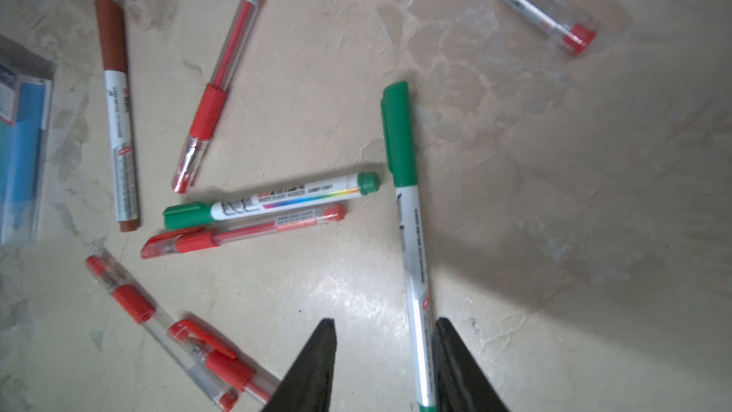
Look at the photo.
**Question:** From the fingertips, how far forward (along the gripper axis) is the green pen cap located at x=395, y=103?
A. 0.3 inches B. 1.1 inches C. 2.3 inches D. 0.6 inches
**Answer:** C

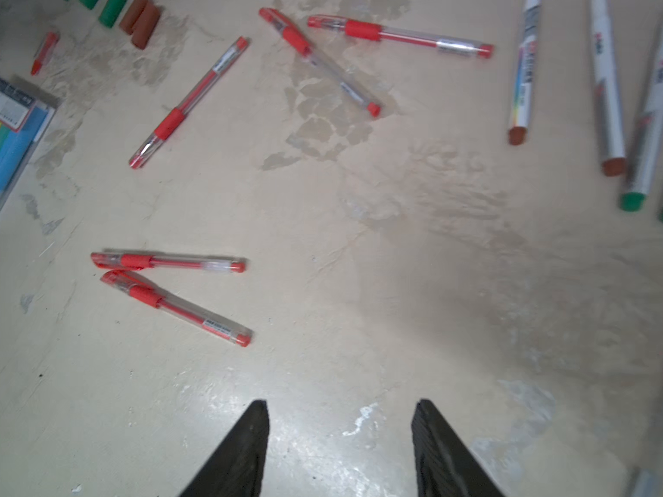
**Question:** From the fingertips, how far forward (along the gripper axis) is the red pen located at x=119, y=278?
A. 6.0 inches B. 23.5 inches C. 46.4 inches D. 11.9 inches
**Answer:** A

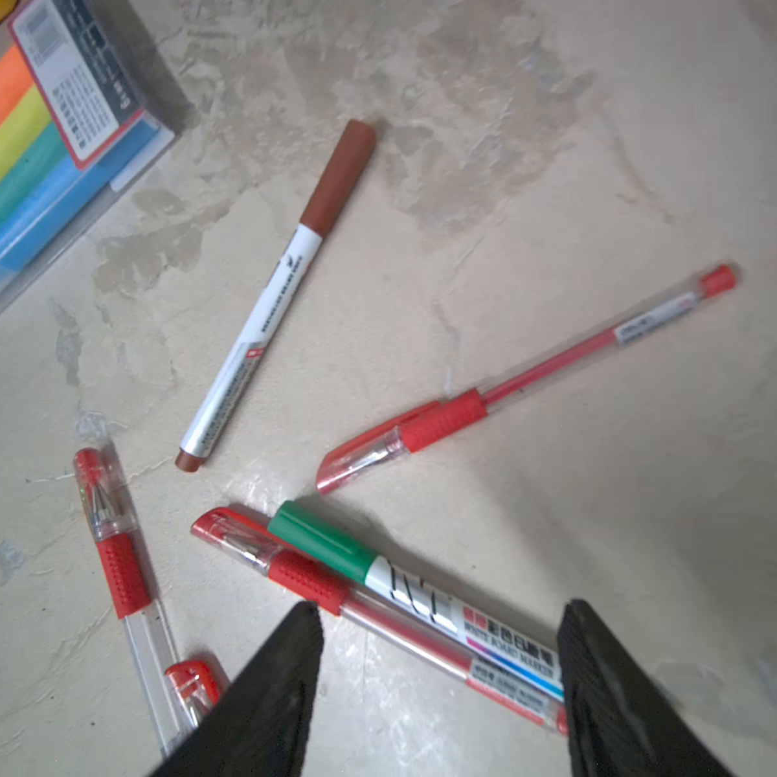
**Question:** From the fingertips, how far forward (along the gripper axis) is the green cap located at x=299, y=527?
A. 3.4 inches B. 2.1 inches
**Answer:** B

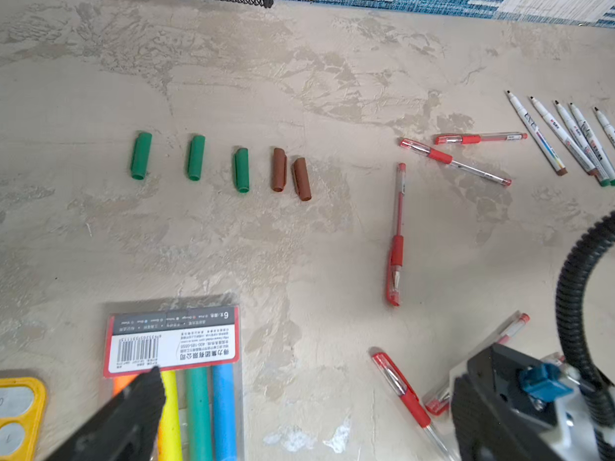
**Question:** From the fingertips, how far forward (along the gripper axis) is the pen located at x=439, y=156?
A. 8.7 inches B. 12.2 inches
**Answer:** B

